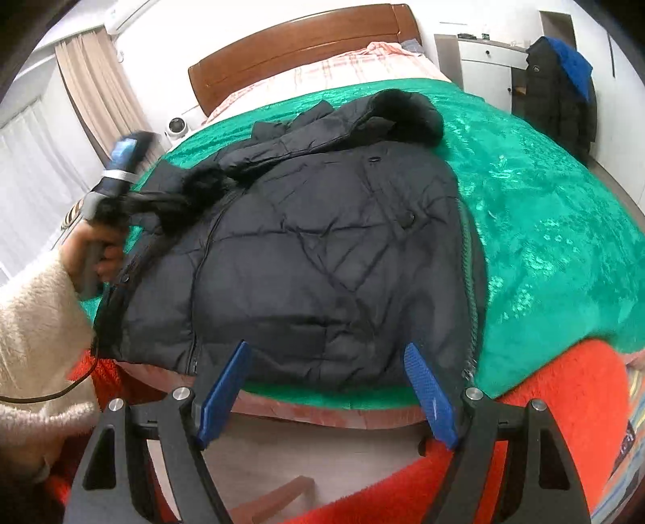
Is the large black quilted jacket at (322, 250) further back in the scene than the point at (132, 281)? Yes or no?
No.

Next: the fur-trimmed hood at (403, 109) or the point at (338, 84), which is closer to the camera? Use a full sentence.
Out of the fur-trimmed hood at (403, 109) and the point at (338, 84), closest to the camera is the fur-trimmed hood at (403, 109).

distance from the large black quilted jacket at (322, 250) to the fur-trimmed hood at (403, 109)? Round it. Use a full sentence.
The large black quilted jacket at (322, 250) and the fur-trimmed hood at (403, 109) sit about 29 centimeters from each other.

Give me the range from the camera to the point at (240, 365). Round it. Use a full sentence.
The camera sees the point at (240, 365) at a depth of 10 centimeters.

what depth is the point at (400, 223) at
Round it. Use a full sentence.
The camera sees the point at (400, 223) at a depth of 20 centimeters.

